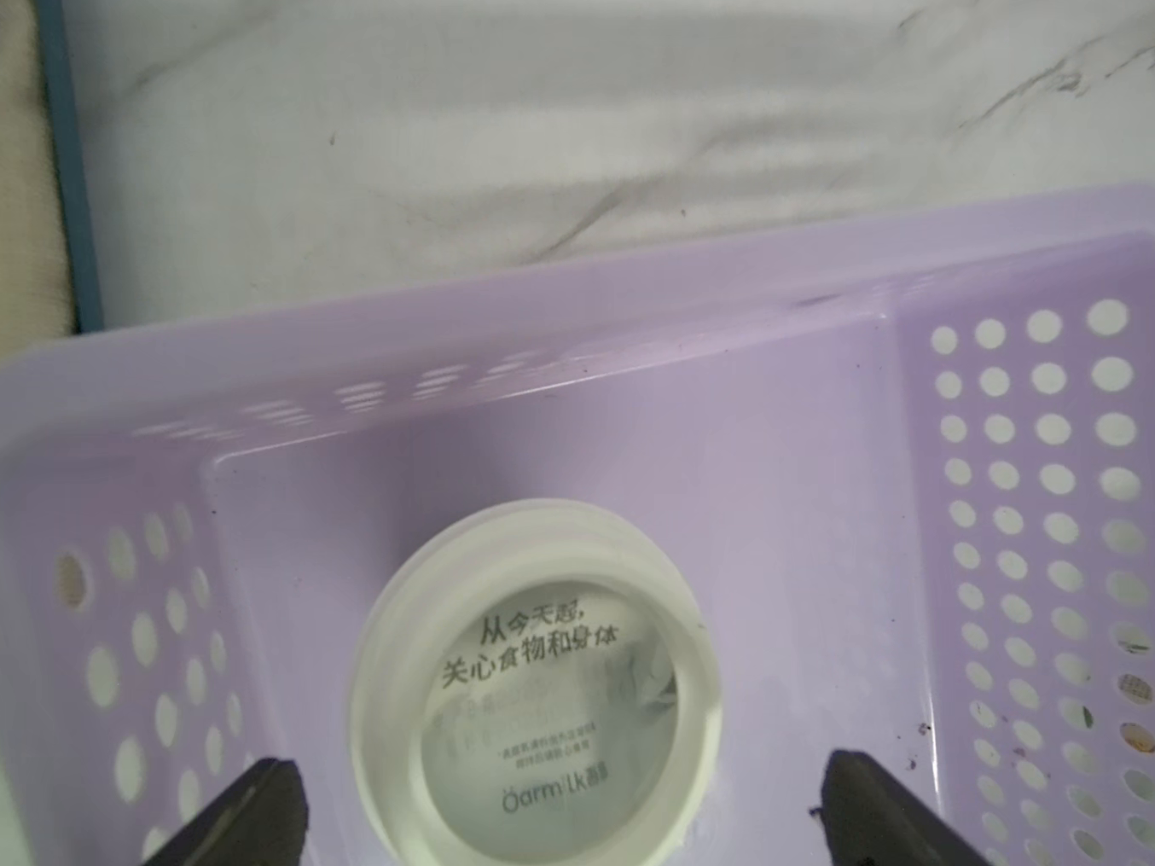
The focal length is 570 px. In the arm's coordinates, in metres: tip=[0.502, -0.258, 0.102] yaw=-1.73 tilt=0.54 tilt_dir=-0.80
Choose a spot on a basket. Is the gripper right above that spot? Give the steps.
Basket: at (879, 412)
Going straight down, the gripper lands at: (453, 627)
Error right in the image ≈ 0.157 m
Error up in the image ≈ 0.060 m
Image right, in the arm's axes = (cos(yaw), sin(yaw)) = (cos(-1.73), sin(-1.73)) = (-0.159, -0.987)
Image up, in the arm's axes = (-sin(yaw), cos(yaw)) = (0.987, -0.159)
Move = error right · image right + error up · image up = 0.157 · (-0.159, -0.987) + 0.060 · (0.987, -0.159) = (0.034, -0.164) m
Target = tip + move = (0.502, -0.258) + (0.034, -0.164) = (0.536, -0.422) m
Length of the move = √(0.034² + (-0.164)²) = 0.167 m
Lined up (within 0.02 m)? 0.167 ≥ 0.02, so no
